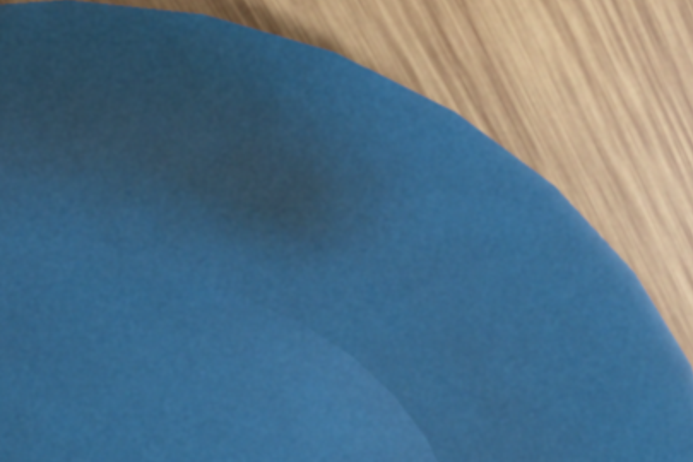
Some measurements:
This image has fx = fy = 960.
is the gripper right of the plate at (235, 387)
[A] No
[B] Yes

[B]

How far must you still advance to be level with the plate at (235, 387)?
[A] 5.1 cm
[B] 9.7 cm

[B]

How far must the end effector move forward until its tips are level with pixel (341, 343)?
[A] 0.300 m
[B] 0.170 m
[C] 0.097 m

[C]

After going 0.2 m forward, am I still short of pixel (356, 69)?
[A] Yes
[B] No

[B]

